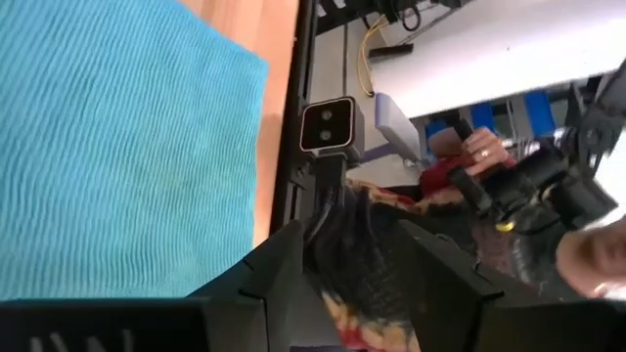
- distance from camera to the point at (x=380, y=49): 344.2 centimetres.
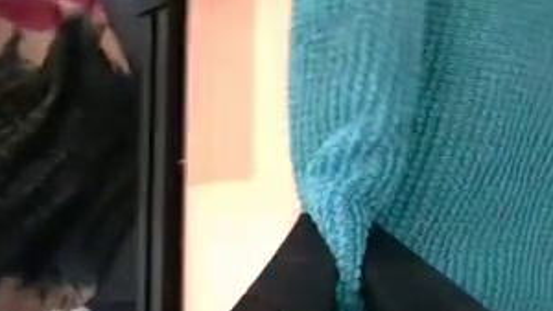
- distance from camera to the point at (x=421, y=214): 11.6 centimetres.
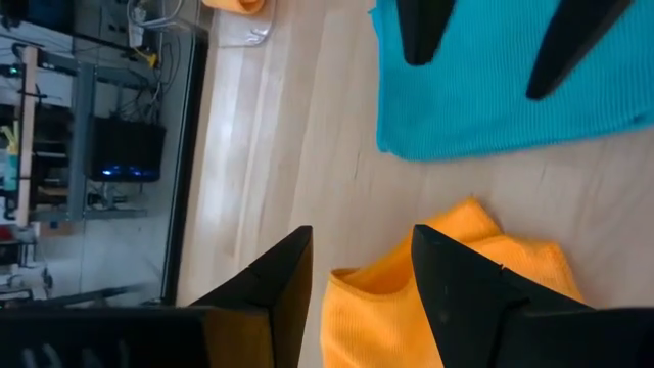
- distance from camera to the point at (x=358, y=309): 20.7 centimetres.
